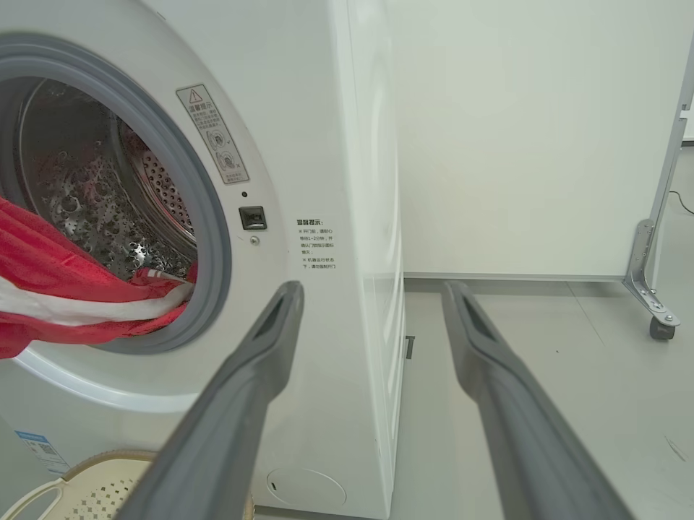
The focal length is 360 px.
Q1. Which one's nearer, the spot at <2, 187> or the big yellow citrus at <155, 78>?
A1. I don't see any big yellow citrus in this image.

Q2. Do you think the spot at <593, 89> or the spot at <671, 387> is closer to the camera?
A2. Should be the spot at <671, 387>.

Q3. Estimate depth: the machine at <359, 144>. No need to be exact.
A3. It's roughly 242mm from the lens.

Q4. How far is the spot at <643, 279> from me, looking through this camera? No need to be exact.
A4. 748mm, roughly.

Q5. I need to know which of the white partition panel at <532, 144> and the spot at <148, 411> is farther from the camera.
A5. The white partition panel at <532, 144>.

